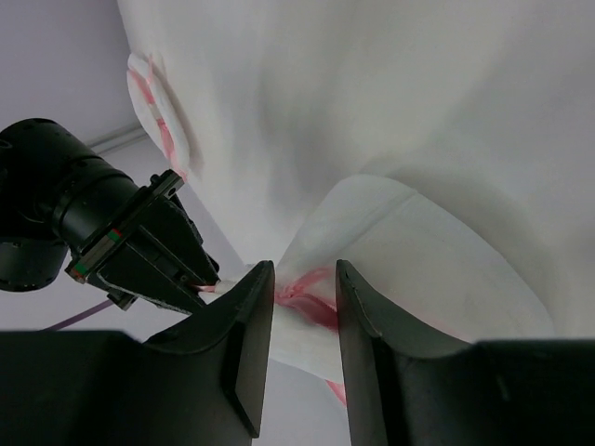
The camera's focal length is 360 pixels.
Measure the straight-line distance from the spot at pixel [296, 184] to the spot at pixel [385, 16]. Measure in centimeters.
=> Approximately 19.3 centimeters.
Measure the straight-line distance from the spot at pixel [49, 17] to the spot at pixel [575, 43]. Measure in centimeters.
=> Approximately 66.0 centimeters.
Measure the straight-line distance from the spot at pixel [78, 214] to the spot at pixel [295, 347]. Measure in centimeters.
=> Approximately 15.7 centimeters.
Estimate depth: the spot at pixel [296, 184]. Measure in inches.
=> That's 14.0 inches.
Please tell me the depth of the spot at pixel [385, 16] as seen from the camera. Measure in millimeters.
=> The depth is 181 millimeters.
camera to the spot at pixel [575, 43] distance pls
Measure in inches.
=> It's 4.9 inches away.
